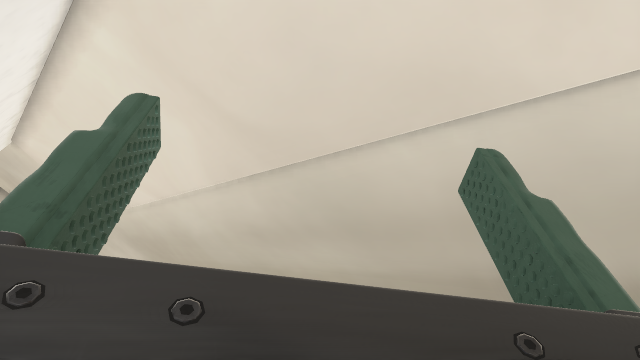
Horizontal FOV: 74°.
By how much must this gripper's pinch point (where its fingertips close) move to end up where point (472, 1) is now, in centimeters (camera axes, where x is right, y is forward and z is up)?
(10.6, 14.3, 11.2)

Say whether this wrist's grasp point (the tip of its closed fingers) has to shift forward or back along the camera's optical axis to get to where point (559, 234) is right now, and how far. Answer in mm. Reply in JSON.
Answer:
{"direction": "back", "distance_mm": 38}

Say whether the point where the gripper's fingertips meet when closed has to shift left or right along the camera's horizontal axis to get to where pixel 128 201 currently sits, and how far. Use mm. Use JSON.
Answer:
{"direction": "left", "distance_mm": 54}

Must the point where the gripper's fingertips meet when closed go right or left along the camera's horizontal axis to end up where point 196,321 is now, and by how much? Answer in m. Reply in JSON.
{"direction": "left", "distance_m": 0.017}

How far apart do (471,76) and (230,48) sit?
0.831 feet

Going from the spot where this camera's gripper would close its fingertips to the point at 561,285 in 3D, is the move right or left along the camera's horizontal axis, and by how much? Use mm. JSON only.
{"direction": "right", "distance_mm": 57}

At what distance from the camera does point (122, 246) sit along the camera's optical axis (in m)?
1.552

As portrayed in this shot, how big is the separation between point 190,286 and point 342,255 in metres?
0.659

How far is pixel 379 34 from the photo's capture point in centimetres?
35.2

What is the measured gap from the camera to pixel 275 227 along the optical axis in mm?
761

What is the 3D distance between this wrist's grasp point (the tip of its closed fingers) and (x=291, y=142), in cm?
37.8

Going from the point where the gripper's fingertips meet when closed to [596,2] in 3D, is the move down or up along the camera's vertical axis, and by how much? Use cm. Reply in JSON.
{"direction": "up", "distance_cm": 9.6}

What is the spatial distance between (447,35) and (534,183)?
0.559ft

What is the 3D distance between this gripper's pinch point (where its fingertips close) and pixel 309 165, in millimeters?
411

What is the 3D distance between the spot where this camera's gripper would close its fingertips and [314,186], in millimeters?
443

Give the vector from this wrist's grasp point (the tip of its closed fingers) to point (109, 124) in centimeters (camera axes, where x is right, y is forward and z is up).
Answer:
(-5.9, -3.3, 0.4)

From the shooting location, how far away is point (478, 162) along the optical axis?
15.0 centimetres

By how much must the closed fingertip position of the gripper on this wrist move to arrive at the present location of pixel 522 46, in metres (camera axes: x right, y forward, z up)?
(0.143, 0.149, 0.083)

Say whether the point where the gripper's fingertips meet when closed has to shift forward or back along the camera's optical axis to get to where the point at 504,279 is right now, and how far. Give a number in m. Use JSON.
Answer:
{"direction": "back", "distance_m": 0.029}

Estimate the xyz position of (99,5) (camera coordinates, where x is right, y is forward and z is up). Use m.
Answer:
(-0.268, 0.518, 0.212)
